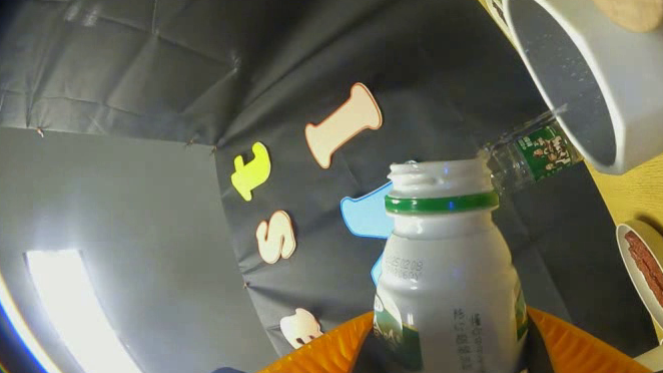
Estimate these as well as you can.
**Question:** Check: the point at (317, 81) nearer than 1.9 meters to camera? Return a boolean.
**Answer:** True

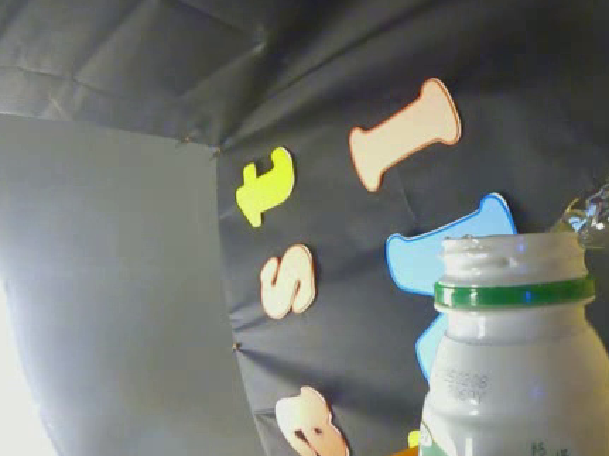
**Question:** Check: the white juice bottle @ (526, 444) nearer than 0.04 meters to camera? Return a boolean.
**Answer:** False

